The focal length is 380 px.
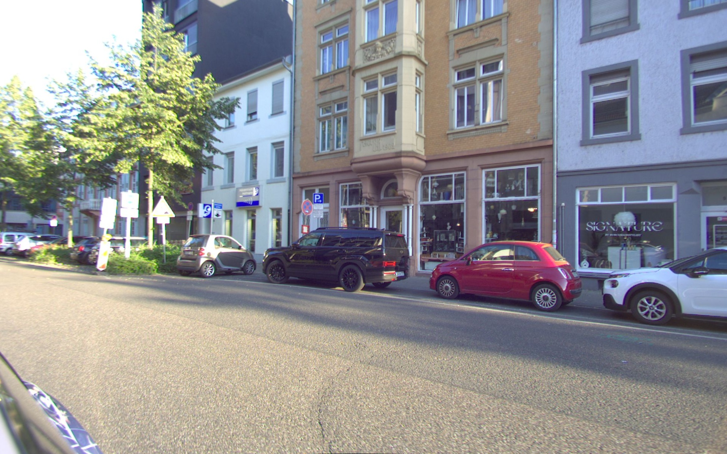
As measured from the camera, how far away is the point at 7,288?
10.2m

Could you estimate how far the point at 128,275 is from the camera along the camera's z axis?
14243mm

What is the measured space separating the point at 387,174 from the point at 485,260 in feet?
21.3

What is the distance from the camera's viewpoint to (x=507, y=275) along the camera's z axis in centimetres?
855

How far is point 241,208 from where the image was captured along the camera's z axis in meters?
21.4

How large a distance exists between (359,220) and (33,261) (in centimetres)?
1899

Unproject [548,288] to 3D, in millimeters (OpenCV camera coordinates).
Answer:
(4044, 1297, 8014)

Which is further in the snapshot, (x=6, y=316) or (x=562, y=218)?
(x=562, y=218)

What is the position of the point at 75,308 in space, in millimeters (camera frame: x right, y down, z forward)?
(-5446, 1551, 7291)

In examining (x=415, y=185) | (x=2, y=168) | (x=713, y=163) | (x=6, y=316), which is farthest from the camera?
(x=2, y=168)

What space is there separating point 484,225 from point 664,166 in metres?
5.15

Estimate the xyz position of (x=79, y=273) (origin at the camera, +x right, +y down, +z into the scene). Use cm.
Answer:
(-1143, 189, 1550)

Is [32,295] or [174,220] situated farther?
[174,220]

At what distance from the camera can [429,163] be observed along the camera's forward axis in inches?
567

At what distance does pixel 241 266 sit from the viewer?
47.9ft

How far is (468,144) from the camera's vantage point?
1349 centimetres

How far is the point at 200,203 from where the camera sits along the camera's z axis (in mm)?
23948

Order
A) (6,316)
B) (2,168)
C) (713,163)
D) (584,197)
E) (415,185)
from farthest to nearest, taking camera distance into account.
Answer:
(2,168) → (415,185) → (584,197) → (713,163) → (6,316)

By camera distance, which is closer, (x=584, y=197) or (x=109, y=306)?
(x=109, y=306)

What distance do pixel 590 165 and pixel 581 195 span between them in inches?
34.8

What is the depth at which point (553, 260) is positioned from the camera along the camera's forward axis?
321 inches

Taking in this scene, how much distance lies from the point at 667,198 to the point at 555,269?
496 cm

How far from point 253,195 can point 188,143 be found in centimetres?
448
